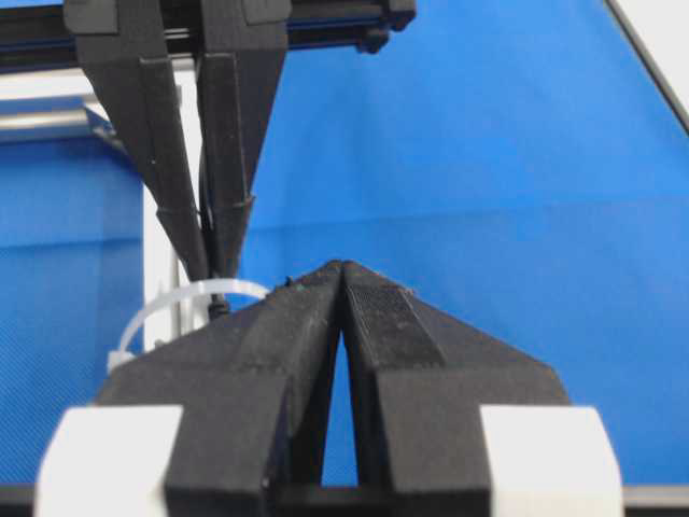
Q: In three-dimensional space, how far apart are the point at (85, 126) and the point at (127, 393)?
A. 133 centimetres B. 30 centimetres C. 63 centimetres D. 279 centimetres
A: B.
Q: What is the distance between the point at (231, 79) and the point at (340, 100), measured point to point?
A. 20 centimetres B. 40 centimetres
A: A.
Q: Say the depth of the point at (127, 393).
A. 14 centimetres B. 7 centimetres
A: B.
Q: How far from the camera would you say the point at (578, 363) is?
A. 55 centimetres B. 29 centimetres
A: B.
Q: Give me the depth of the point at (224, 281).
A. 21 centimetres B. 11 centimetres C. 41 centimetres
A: A.
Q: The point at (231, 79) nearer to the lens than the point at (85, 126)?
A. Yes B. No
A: A.
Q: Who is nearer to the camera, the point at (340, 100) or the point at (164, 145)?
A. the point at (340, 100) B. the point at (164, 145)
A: B.
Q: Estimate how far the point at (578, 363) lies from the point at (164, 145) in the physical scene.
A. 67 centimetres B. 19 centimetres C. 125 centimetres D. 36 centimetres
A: B.
